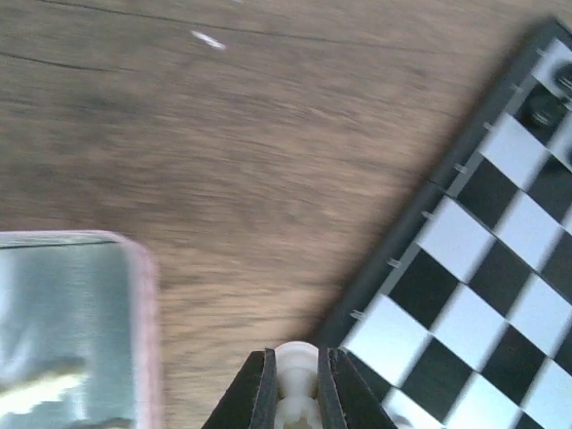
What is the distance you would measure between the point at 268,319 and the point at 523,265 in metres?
0.139

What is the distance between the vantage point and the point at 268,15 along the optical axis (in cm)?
22.4

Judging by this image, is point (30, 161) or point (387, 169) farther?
point (387, 169)

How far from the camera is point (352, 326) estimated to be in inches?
7.44

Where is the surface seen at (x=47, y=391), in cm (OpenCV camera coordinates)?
(-10.3, 7.6, 17.2)

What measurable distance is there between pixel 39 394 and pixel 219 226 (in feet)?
0.348

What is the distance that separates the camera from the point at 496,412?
195 millimetres

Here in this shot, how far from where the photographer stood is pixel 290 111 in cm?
21.7

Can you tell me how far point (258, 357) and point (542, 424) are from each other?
19.6 centimetres

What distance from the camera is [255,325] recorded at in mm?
196

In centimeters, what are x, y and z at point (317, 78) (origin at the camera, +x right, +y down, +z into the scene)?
(1.8, -7.5, 22.3)

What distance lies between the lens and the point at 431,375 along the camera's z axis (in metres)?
0.192

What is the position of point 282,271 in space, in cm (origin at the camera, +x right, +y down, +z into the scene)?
(-0.1, 2.9, 20.3)

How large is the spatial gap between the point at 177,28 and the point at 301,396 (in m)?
0.196

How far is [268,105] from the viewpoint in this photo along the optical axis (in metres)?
0.215

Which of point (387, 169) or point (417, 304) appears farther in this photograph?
point (387, 169)

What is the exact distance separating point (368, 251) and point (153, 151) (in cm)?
12.1

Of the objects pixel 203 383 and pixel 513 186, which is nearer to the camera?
pixel 203 383

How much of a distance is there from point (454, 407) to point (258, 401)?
166mm

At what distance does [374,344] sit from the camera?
0.621 ft

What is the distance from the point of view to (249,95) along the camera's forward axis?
0.214 meters
